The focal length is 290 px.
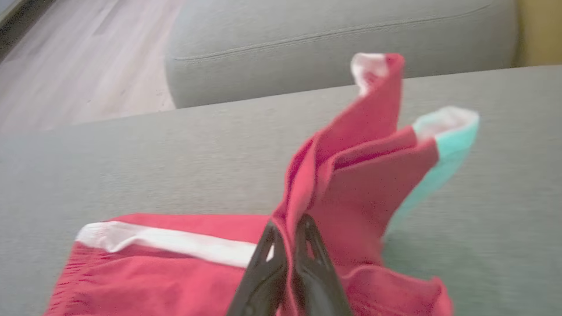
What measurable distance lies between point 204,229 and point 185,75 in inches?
14.93

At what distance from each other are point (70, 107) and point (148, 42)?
43.9 centimetres

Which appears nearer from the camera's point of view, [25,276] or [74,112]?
[25,276]

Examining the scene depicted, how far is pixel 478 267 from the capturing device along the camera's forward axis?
0.159 m

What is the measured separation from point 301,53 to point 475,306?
0.389m

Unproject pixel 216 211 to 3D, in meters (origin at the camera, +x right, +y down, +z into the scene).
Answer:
(-0.053, 0.044, 0.232)

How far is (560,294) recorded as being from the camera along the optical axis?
0.461 feet

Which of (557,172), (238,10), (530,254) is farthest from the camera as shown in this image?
(238,10)

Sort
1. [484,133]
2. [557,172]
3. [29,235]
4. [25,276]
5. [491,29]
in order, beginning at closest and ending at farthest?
[557,172] < [484,133] < [25,276] < [29,235] < [491,29]

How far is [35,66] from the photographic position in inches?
63.68

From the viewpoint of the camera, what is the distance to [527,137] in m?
0.209

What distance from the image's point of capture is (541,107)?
227 mm

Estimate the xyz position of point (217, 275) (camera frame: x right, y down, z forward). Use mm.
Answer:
(-40, 73, 171)

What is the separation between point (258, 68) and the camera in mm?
471

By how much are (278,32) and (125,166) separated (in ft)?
0.954

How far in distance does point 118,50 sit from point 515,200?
161.6 centimetres

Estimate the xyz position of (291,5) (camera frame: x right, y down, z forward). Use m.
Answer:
(0.016, -0.225, 0.462)

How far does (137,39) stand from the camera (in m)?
1.424

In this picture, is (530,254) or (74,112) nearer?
(530,254)

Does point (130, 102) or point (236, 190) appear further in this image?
point (130, 102)

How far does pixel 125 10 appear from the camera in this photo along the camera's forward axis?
65.85 inches

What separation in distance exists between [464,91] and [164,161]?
0.289m

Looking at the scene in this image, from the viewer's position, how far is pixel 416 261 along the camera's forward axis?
170 millimetres
